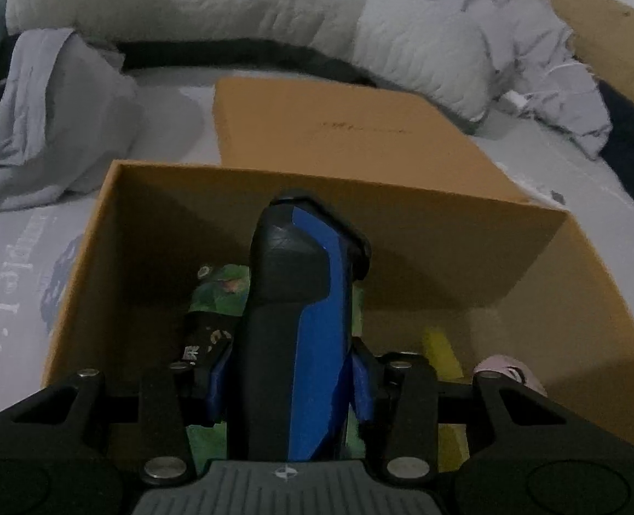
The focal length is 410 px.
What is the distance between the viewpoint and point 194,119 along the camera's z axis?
1.537ft

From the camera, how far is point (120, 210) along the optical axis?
193 millimetres

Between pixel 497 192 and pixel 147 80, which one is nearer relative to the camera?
pixel 497 192

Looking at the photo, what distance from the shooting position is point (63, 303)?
0.410 ft

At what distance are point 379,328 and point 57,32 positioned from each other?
40.5 centimetres

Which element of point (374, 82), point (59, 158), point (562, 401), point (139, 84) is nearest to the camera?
point (562, 401)

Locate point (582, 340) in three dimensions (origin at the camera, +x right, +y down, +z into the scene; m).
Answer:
(0.183, 0.056, 0.233)

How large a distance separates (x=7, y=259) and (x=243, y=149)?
22.4cm

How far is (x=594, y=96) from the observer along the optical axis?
2.506ft

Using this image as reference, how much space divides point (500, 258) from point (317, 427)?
0.224m

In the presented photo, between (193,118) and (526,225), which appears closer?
(526,225)

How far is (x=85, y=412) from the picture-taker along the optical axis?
0.069 meters

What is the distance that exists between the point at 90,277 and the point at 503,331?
0.306 metres

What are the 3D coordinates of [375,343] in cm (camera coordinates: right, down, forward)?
(4.2, 6.1, 28.3)

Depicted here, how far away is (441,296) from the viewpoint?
0.304 metres

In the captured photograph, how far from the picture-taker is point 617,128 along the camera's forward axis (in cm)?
73.5

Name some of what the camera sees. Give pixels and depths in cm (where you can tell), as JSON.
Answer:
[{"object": "black-and-blue shaver", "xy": [299, 331], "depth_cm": 12.0}, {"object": "pink mouse", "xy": [509, 370]}, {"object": "green patterned pack", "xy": [222, 285], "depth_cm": 22.3}, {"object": "yellow tube", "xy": [441, 353], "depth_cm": 26.6}, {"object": "open orange box", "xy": [441, 227], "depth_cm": 24.6}]

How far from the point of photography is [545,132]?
0.753 metres
